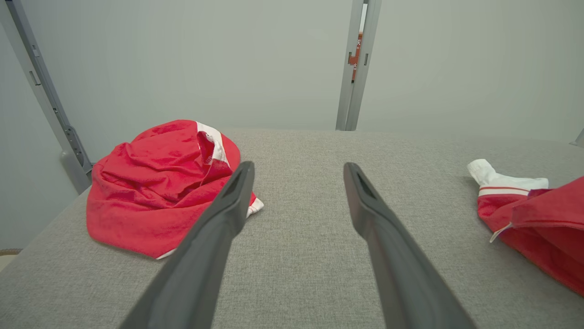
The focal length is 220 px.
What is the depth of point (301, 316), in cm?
17.7
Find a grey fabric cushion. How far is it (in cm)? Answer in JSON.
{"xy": [299, 283], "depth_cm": 19.7}
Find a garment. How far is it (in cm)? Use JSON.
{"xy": [161, 177], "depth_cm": 27.3}
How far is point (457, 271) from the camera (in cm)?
20.9
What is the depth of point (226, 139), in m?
0.388
